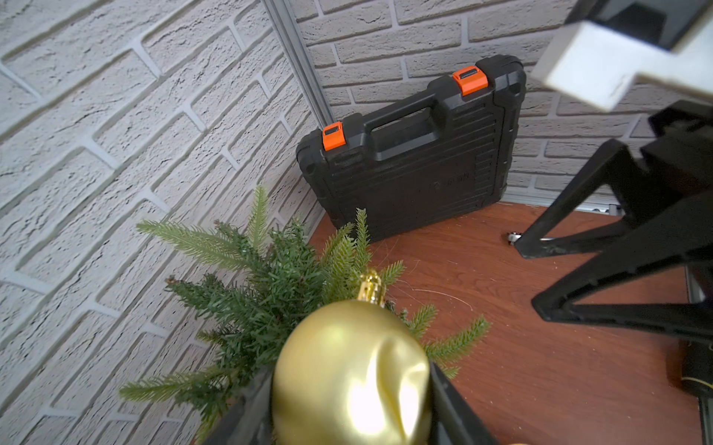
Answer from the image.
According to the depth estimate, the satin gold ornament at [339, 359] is 2.9 inches from the camera.
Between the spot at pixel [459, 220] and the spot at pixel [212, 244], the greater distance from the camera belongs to the spot at pixel [459, 220].
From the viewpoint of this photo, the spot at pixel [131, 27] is 13.5 inches away.
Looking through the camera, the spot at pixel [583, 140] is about 19.6 inches away.
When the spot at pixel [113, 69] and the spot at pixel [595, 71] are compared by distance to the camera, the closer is the spot at pixel [595, 71].
